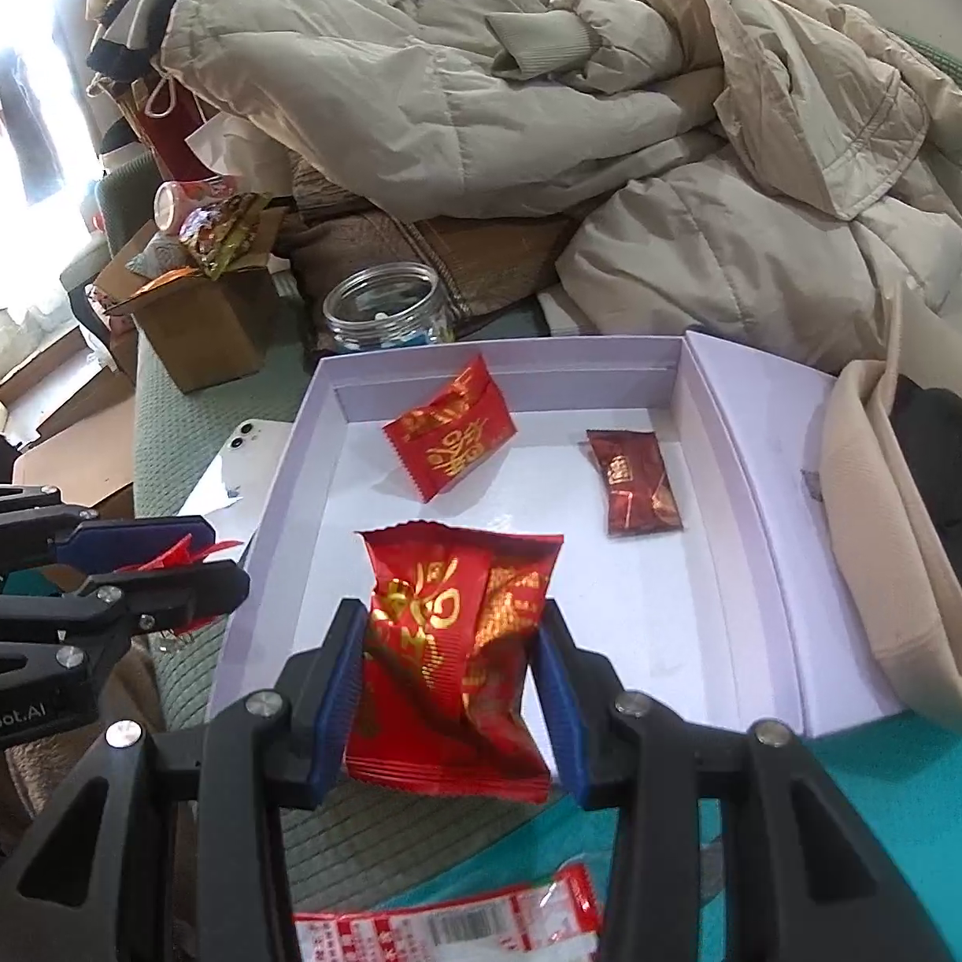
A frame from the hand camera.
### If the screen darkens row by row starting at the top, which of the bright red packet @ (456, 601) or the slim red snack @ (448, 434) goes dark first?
The slim red snack.

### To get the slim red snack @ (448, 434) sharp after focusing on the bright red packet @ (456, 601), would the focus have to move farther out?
Yes.

